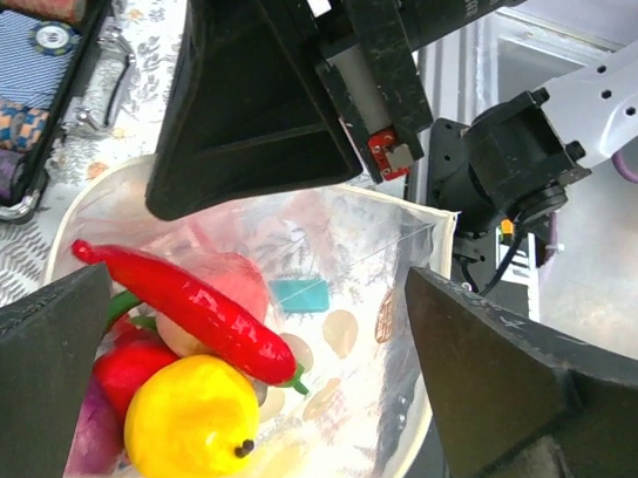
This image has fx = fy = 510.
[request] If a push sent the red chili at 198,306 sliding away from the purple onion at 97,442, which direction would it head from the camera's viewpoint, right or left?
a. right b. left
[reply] a. right
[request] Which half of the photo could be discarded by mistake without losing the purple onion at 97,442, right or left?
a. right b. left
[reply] a. right
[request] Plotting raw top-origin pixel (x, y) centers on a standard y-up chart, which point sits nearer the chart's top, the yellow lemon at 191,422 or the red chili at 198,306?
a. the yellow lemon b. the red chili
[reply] a. the yellow lemon
